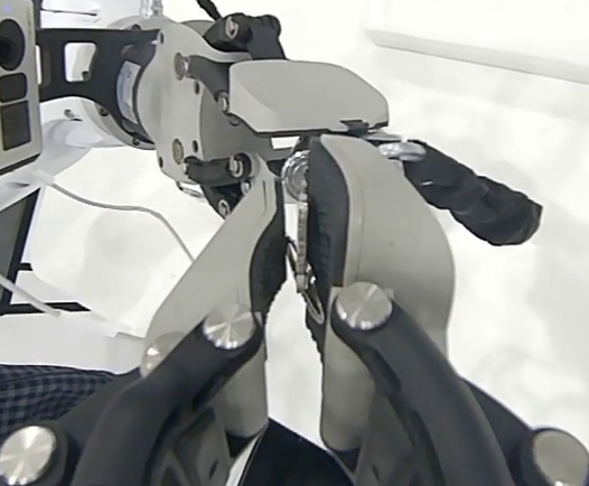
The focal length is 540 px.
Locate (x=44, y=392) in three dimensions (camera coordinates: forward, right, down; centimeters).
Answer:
(89.9, -40.4, 24.0)

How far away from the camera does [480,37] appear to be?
17.48 inches

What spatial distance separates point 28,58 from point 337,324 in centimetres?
18.6

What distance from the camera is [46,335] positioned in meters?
1.700

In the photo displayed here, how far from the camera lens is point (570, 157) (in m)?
0.437

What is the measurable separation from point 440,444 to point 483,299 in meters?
0.430

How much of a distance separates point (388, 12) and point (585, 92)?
196mm

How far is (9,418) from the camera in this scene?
33.73 inches

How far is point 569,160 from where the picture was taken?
43.8cm

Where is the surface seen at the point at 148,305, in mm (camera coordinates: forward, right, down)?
(680, -182, 77)

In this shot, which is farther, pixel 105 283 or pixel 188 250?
pixel 105 283

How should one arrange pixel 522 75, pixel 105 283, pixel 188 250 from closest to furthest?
pixel 522 75 → pixel 188 250 → pixel 105 283

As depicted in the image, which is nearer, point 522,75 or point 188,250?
point 522,75

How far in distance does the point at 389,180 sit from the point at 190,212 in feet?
1.843

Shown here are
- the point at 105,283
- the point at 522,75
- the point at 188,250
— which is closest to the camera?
the point at 522,75

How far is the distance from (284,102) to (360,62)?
1.325 feet

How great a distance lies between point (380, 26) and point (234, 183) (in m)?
0.335

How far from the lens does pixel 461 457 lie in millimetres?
67

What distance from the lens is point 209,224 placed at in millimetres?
640

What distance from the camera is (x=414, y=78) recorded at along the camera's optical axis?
20.31 inches

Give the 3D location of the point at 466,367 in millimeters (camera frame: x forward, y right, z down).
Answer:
(477, 150, 111)

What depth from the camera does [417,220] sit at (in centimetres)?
10.9
